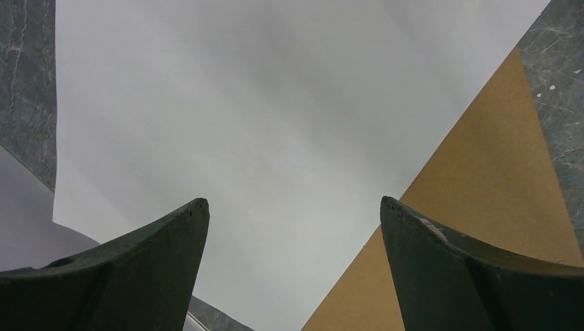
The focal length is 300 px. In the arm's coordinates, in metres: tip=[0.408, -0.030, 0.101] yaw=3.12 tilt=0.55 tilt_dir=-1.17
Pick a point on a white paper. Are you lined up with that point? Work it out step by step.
White paper: at (276, 107)
Where the gripper would land: (321, 149)
Offset right in the picture ≈ -0.035 m
Offset up in the picture ≈ 0.031 m
Picture right, in the arm's axes = (cos(yaw), sin(yaw)) = (cos(3.12), sin(3.12)) = (-1.000, 0.022)
Picture up, in the arm's axes = (-sin(yaw), cos(yaw)) = (-0.022, -1.000)
Move = offset right * picture right + offset up * picture up = -0.035 * (-1.000, 0.022) + 0.031 * (-0.022, -1.000) = (0.034, -0.032) m
New position = tip + move = (0.408, -0.030) + (0.034, -0.032) = (0.442, -0.062) m
Length of the move = sqrt(0.034^2 + (-0.032)^2) = 0.047 m
Lined up (within 0.02 m)? 0.047 >= 0.02, so no
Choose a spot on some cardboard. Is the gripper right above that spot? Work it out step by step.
Cardboard: at (483, 189)
Where the gripper would land: (321, 149)
Offset right in the picture ≈ 0.118 m
Offset up in the picture ≈ -0.022 m
Picture right, in the arm's axes = (cos(yaw), sin(yaw)) = (cos(3.12), sin(3.12)) = (-1.000, 0.022)
Picture up, in the arm's axes = (-sin(yaw), cos(yaw)) = (-0.022, -1.000)
Move = offset right * picture right + offset up * picture up = 0.118 * (-1.000, 0.022) + (-0.022) * (-0.022, -1.000) = (-0.118, 0.025) m
New position = tip + move = (0.408, -0.030) + (-0.118, 0.025) = (0.290, -0.005) m
Length of the move = sqrt((-0.118)^2 + 0.025^2) = 0.121 m
Lined up (within 0.02 m)? 0.121 >= 0.02, so no
